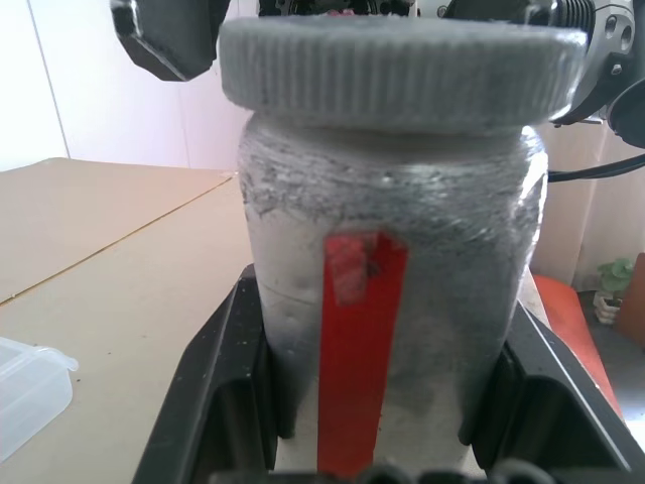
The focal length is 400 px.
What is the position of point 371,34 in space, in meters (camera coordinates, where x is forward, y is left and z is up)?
(0.047, -0.006, 0.025)

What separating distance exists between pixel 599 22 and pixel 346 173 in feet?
0.691

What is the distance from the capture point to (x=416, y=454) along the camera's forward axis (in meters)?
0.068

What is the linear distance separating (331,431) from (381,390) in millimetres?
12

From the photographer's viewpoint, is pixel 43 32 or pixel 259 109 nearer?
pixel 259 109

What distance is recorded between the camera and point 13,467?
6.99 inches

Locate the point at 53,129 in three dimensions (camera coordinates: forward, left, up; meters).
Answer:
(0.779, 0.535, 0.226)

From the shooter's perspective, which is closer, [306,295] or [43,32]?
[306,295]

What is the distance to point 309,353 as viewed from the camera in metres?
0.060

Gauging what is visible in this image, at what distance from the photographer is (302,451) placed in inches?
2.83

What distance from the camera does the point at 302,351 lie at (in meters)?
0.060

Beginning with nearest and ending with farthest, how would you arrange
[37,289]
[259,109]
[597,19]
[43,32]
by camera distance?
[259,109]
[597,19]
[37,289]
[43,32]

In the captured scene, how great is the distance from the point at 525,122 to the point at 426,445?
0.177 ft

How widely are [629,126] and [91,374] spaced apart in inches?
13.26

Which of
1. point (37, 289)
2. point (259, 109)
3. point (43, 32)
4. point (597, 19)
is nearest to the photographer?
point (259, 109)

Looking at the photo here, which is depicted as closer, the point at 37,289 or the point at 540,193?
the point at 540,193

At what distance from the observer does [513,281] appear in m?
0.058

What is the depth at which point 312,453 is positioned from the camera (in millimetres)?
71

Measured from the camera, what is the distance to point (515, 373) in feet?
0.200

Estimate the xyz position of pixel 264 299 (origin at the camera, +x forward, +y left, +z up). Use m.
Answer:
(0.062, 0.009, -0.009)

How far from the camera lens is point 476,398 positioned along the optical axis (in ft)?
0.216

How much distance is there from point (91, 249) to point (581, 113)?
42.4 centimetres

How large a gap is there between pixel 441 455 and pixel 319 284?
4.1 centimetres
